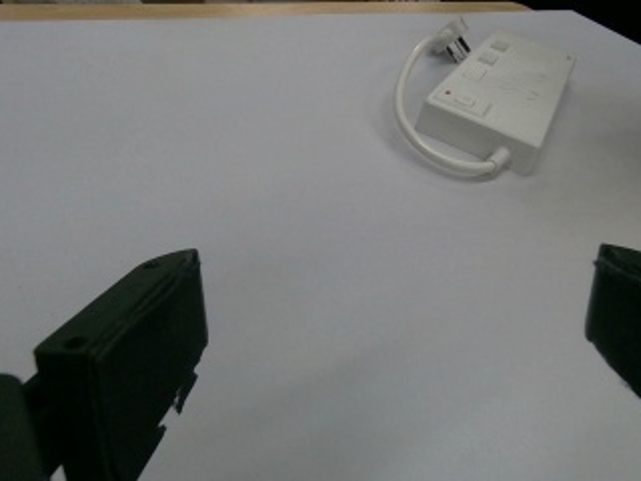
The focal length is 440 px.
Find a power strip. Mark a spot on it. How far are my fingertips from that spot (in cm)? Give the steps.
Where the fingertips would meet: at (390, 265), depth ≈ 11.2 cm
Power strip: at (489, 107), depth ≈ 30.8 cm
Forward = object depth - fingertip depth = 30.8 - 11.2 = 19.6 cm
Right of the fingertips ≈ 9.0 cm
Down from the fingertips ≈ -10.1 cm
Distance = sqrt(forward^2 + right^2 + down^2) = sqrt(19.6^2 + 9.0^2 + (-10.1)^2) = 23.8 cm
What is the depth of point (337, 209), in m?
0.239
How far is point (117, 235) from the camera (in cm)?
20.0
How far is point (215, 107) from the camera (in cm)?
29.2
